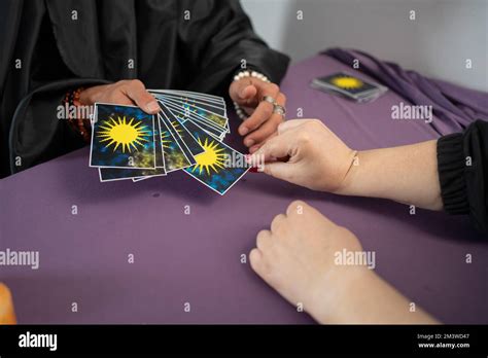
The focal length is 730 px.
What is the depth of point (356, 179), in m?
0.919
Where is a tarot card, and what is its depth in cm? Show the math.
Position in the image: (216, 162)
Edge pixels: (185, 121), (233, 184)
Size in pixels = √((233 − 185)² + (184 − 121)²) = 79 px
Physical size ≈ 10.0 cm
Depth = focal length × physical size / size in pixels = 730 × 10.0 / 79 = 92.4 cm
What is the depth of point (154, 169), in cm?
90.5
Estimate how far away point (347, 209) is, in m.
0.918
